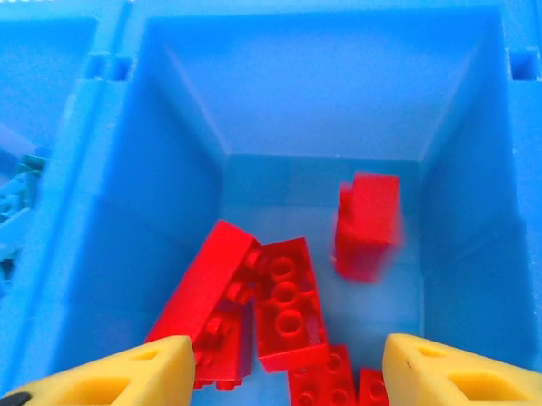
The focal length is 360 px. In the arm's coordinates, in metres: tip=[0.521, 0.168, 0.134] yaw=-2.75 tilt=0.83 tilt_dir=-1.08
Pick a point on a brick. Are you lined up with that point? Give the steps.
Brick: at (368, 227)
Where the gripper would land if it went straight down: (304, 354)
Offset right in the picture ≈ 0.031 m
Offset up in the picture ≈ 0.051 m
Picture right, in the arm's axes = (cos(yaw), sin(yaw)) = (cos(-2.75), sin(-2.75)) = (-0.924, -0.382)
Picture up, in the arm's axes = (-sin(yaw), cos(yaw)) = (0.382, -0.924)
Move = offset right × picture right + offset up × picture up = 0.031 × (-0.924, -0.382) + 0.051 × (0.382, -0.924) = (-0.009, -0.059) m
Goal = tip + move = (0.521, 0.168) + (-0.009, -0.059) = (0.512, 0.109) m
Distance to move = √((-0.009)² + (-0.059)²) = 0.060 m
Lined up (within 0.02 m)? 0.060 ≥ 0.02, so no
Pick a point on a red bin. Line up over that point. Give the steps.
Red bin: at (313, 100)
Where the gripper would land if it went straight down: (304, 354)
Offset right in the picture ≈ 0.009 m
Offset up in the picture ≈ 0.117 m
Picture right, in the arm's axes = (cos(yaw), sin(yaw)) = (cos(-2.75), sin(-2.75)) = (-0.924, -0.382)
Picture up, in the arm's axes = (-sin(yaw), cos(yaw)) = (0.382, -0.924)
Move = offset right × picture right + offset up × picture up = 0.009 × (-0.924, -0.382) + 0.117 × (0.382, -0.924) = (0.036, -0.112) m
Goal = tip + move = (0.521, 0.168) + (0.036, -0.112) = (0.557, 0.056) m
Distance to move = √(0.036² + (-0.112)²) = 0.118 m
Lined up already (within 0.02 m)? 0.118 ≥ 0.02, so no
